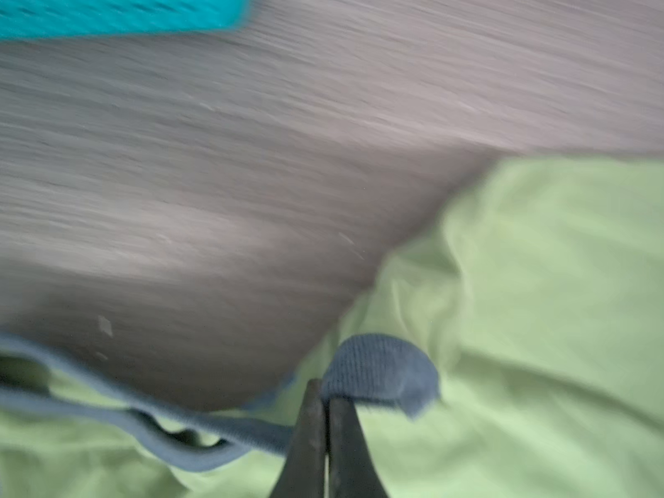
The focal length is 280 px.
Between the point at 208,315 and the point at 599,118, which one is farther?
the point at 599,118

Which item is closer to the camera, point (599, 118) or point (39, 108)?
point (39, 108)

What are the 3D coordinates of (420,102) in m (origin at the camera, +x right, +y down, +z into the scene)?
(0.060, -0.095, 0.193)

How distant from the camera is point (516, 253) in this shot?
19.8cm

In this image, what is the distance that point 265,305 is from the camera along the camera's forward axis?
0.604 ft

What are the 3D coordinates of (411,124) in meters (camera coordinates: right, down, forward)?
(0.054, -0.080, 0.192)

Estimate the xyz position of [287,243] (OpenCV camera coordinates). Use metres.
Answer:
(-0.030, -0.004, 0.184)

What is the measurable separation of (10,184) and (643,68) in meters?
0.44

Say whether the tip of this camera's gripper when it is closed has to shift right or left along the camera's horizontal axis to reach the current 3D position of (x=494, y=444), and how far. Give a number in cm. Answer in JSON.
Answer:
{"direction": "right", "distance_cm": 10.7}

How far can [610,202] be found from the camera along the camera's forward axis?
0.21 m

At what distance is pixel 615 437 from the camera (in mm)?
204

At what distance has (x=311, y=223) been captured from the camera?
186mm

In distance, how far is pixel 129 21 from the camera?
146mm

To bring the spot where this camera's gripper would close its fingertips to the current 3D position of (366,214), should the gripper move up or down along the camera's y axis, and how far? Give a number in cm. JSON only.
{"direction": "up", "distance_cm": 7.0}

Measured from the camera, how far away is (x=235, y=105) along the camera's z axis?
0.17 meters

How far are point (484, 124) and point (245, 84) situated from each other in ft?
0.55

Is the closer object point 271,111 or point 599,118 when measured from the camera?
point 271,111

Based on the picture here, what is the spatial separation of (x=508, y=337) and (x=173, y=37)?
0.28 metres

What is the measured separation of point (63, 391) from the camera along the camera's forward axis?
0.16 meters

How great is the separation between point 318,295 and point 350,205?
6.1 centimetres

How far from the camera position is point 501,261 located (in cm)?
19.6

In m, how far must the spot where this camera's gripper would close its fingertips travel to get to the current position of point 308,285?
0.10

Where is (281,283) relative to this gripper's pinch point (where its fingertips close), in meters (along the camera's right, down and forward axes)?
(-0.029, -0.027, 0.090)

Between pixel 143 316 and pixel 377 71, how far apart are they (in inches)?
8.44

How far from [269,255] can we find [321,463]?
13.2 cm
